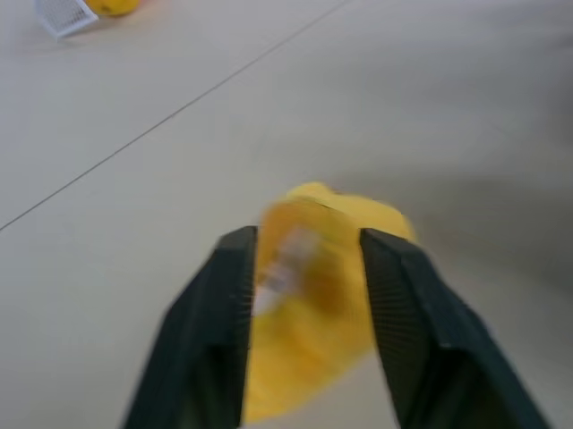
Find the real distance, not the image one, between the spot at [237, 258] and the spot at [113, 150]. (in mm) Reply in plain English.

It comes to 228mm.

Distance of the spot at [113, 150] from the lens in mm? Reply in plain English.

The camera is 262mm from the spot at [113, 150].

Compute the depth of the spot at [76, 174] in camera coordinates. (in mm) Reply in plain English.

Its depth is about 255mm.

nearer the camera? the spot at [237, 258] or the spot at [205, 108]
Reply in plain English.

The spot at [237, 258] is the nearer one.

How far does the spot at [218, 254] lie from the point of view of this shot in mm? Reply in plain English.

Roughly 77mm.

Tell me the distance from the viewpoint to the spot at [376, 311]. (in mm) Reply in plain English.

Somewhere near 90mm.

